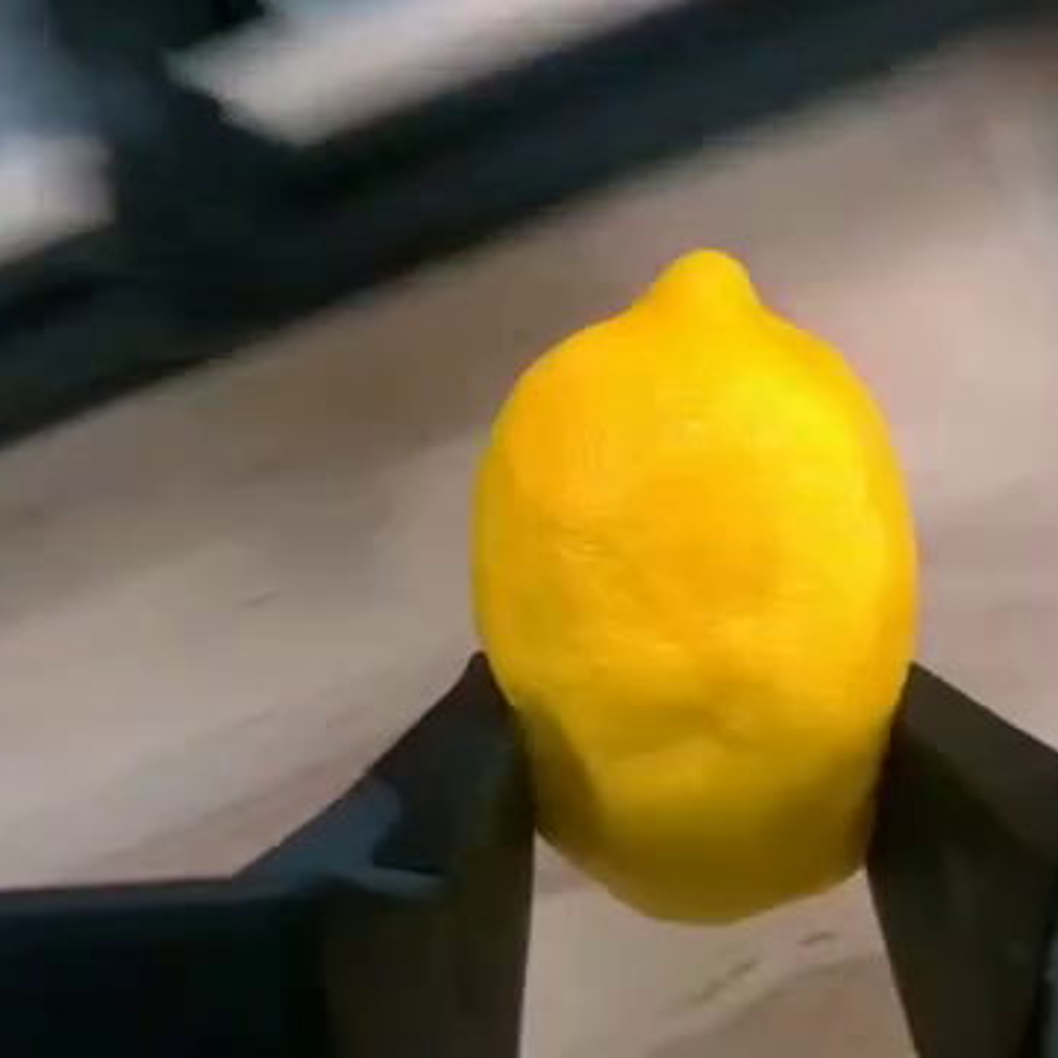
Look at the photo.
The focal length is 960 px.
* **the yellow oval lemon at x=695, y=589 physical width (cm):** 4.1
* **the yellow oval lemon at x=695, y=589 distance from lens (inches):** 3.2
